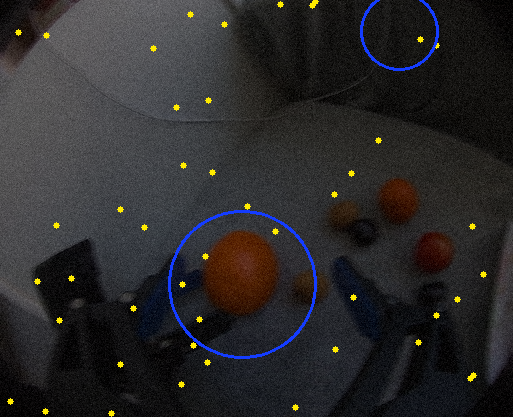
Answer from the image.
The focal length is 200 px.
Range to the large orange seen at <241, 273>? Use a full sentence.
Relative to the camera, the large orange seen at <241, 273> sits at a depth of 13.7 centimetres.
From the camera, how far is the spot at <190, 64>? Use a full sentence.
From the viewpoint of this photo, the spot at <190, 64> is 21.8 centimetres away.
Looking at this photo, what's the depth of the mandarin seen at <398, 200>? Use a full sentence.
Relative to the camera, the mandarin seen at <398, 200> sits at a depth of 12.2 centimetres.
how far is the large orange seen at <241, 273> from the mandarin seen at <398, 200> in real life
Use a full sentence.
Taking depth into account, the mandarin seen at <398, 200> and the large orange seen at <241, 273> are 13.1 centimetres apart.
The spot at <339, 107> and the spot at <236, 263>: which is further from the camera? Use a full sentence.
For the spot at <339, 107> versus the spot at <236, 263>, the deeper object is the spot at <339, 107>.
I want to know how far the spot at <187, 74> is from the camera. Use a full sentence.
From the viewpoint of this photo, the spot at <187, 74> is 22.4 centimetres away.
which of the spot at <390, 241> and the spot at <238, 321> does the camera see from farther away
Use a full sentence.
Out of the spot at <390, 241> and the spot at <238, 321>, the one further from the camera is the spot at <238, 321>.
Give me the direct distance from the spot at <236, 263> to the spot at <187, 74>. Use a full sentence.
distance from the spot at <236, 263> to the spot at <187, 74> is roughly 25.3 centimetres
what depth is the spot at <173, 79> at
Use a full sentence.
The distance from the camera to the spot at <173, 79> is 21.4 centimetres.
